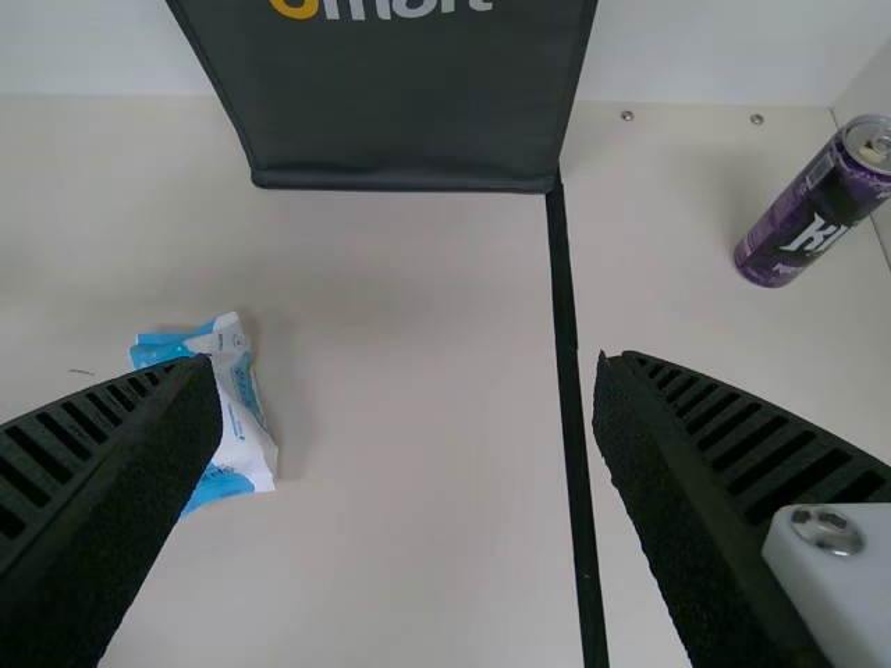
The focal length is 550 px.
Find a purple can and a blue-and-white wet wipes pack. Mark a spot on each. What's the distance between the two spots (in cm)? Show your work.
Purple can: pixel (842, 184), depth ≈ 37.8 cm
Blue-and-white wet wipes pack: pixel (242, 465), depth ≈ 40.1 cm
Gap across the image ≈ 47.2 cm
Depth gap = 40.1 − 37.8 = 2.3 cm
Straight-line distance = √(gap across the image² + depth gap²) = √(47.2² + 2.3²) = 47.3 cm
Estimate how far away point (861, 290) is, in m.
0.499
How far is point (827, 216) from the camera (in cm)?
40.1
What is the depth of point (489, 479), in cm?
42.3
